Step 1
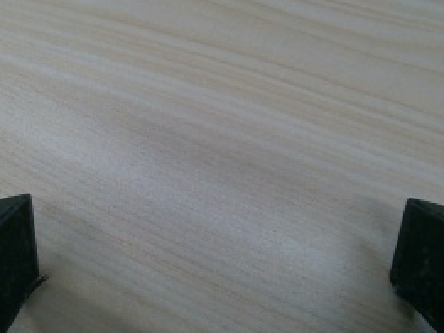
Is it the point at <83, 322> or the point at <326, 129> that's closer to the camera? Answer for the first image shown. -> point at <83, 322>
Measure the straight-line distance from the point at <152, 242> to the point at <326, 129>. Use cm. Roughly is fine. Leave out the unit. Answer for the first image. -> 7
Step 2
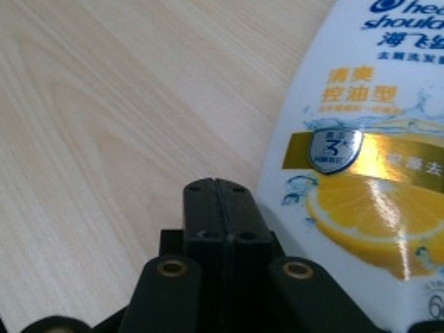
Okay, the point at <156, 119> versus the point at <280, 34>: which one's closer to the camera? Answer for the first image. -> point at <156, 119>
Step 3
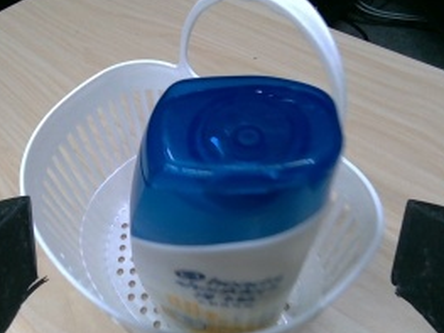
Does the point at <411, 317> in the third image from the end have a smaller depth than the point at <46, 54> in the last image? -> yes
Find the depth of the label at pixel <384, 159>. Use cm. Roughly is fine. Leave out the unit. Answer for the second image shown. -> 11
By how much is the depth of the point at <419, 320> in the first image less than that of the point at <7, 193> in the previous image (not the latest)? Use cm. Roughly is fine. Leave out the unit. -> 5
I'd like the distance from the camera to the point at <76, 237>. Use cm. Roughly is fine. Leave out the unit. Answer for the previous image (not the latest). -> 14
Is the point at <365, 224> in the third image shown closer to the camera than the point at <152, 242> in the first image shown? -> no
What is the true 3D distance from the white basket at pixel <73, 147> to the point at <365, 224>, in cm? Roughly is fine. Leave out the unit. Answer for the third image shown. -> 15
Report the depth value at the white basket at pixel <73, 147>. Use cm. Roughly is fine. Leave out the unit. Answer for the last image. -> 19
